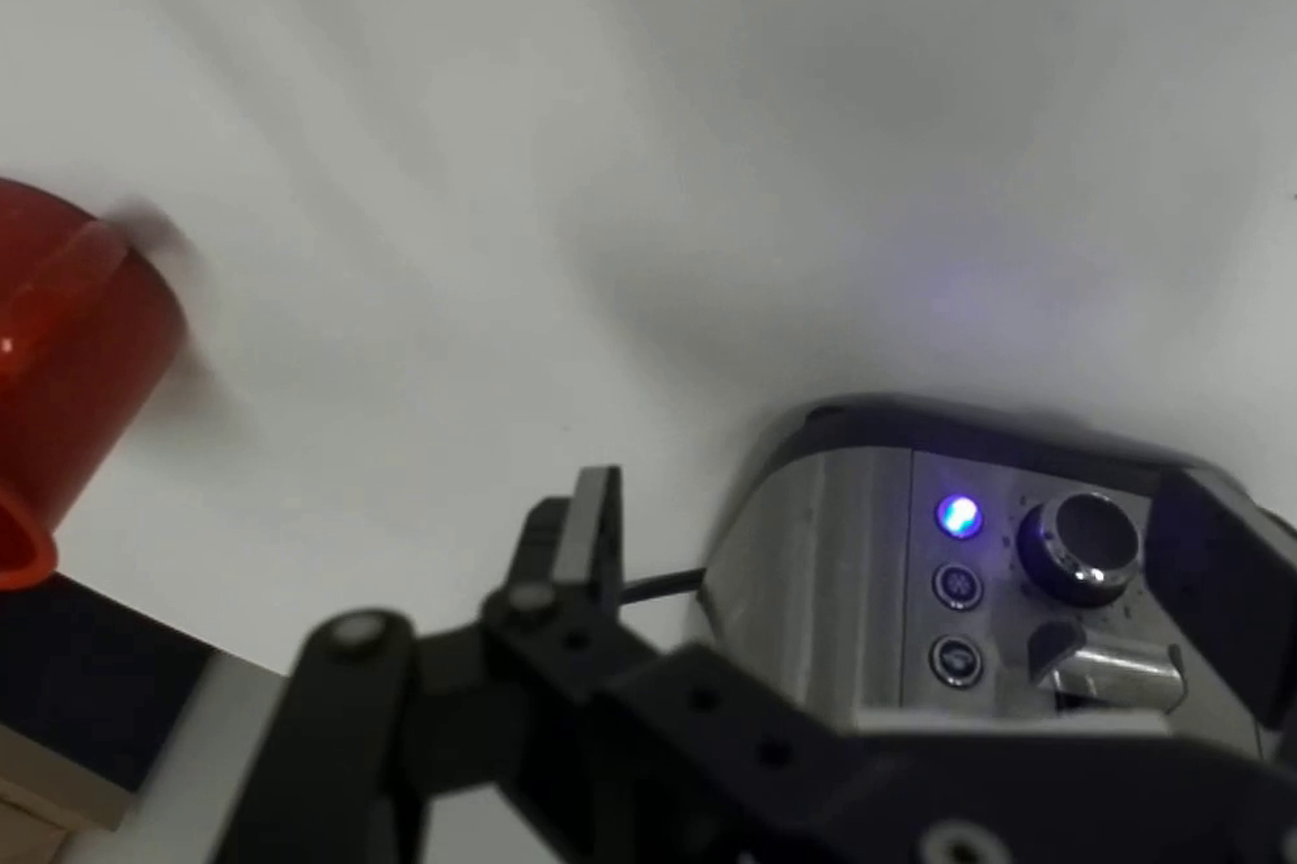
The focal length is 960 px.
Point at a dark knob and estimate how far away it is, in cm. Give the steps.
Location: (1080, 541)
Edge pixels: (1055, 499), (1107, 603)
Size in pixels = √((1107 − 1055)² + (603 − 499)²) = 116 px
True size ≈ 2.5 cm
Depth = focal length × true size ÷ size in pixels = 960 × 2.5 ÷ 116 = 20.7 cm
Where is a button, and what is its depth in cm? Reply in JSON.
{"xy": [957, 663], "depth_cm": 21.3}
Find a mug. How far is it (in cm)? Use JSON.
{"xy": [21, 316], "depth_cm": 23.4}
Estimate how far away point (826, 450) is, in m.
0.248
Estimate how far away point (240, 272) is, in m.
0.270
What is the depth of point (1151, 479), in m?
0.245
